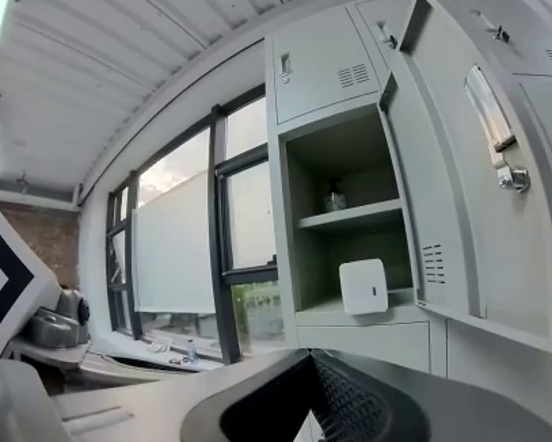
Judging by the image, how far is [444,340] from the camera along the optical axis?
232 mm

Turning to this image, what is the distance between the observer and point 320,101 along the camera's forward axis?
1.451ft

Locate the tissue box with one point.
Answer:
[365, 285]

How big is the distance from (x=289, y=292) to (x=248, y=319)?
1158 millimetres

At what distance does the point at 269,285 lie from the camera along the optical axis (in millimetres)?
1332

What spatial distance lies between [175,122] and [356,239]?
2160 millimetres

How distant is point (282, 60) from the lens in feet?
1.735

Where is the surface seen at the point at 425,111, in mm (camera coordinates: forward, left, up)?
(214, -190, 152)

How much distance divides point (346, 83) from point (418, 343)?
561 mm

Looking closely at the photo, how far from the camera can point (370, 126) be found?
45.0cm

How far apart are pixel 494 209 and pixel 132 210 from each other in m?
3.309

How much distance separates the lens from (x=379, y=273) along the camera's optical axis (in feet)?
0.983

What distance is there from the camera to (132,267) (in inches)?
94.70

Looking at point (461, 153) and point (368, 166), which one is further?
point (368, 166)

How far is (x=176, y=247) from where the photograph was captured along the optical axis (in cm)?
186.0

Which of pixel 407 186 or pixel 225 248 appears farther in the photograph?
pixel 225 248

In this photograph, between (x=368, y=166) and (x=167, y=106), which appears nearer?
(x=368, y=166)

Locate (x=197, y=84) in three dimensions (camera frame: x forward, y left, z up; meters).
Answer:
(1.640, 0.714, 1.189)
